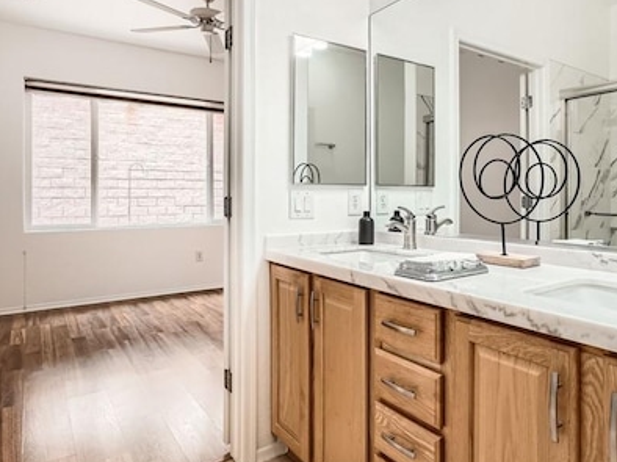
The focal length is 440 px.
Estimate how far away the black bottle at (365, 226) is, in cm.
207.2
